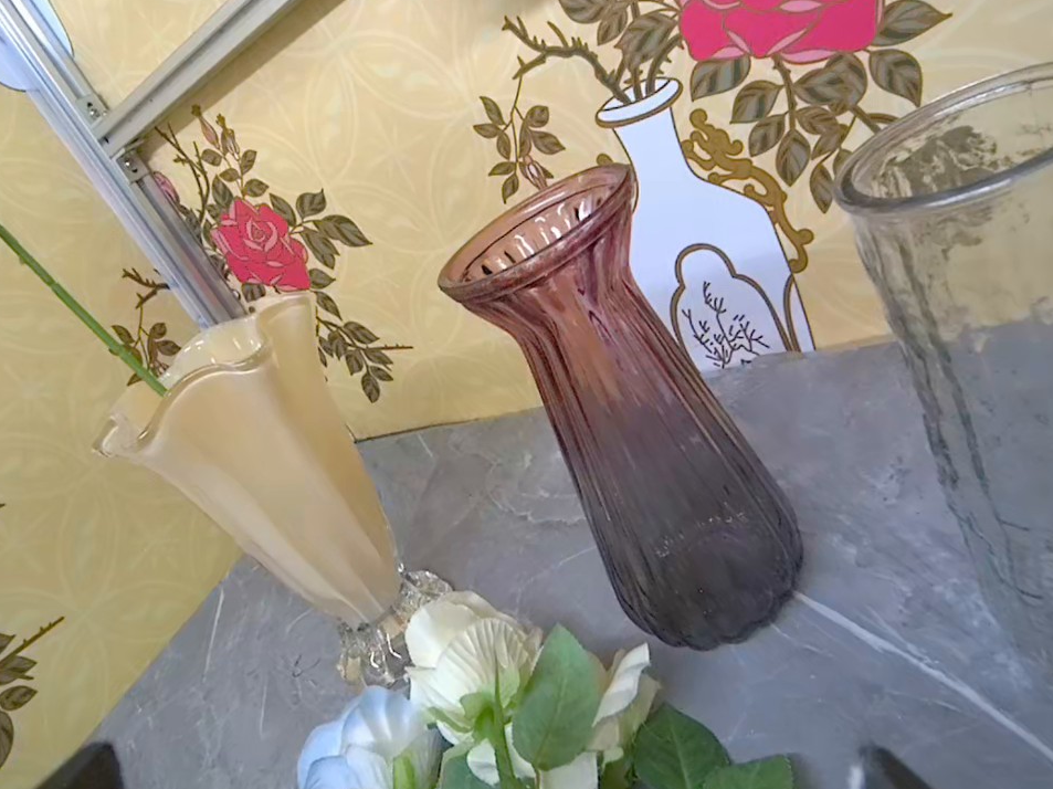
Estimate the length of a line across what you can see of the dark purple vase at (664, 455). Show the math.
Physical size: about 22.7 cm
Edge pixels: (522, 204), (761, 625)
Size in pixels = sqrt((761 - 522)^2 + (625 - 204)^2) = 484 px
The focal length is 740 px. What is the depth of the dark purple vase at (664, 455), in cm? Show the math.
Distance = focal length * physical size / size in pixels = 740 * 22.7 / 484 = 34.7 cm
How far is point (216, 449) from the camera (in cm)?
41.0
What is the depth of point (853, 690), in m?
0.323
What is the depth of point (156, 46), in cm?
71.1
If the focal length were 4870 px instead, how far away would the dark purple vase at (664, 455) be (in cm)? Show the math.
Distance = focal length * physical size / size in pixels = 4870 * 22.7 / 484 = 228.4 cm
